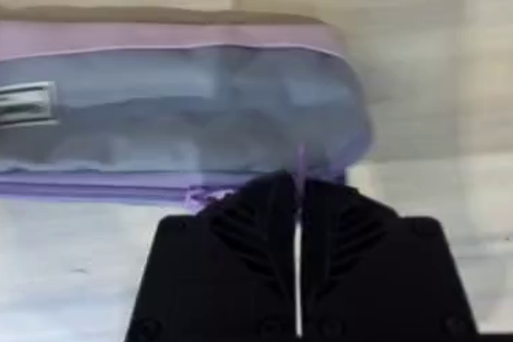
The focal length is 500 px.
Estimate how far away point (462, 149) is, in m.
0.336
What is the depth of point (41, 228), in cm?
34.6
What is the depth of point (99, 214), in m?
0.343
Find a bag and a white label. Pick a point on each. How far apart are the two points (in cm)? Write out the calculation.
Bag: pixel (144, 114), depth ≈ 22.6 cm
White label: pixel (19, 103), depth ≈ 22.8 cm
Gap across the image ≈ 5.7 cm
Depth gap = 22.8 - 22.6 = 0.2 cm
Straight-line distance = √(gap across the image² + depth gap²) = √(5.7² + 0.2²) = 5.7 cm
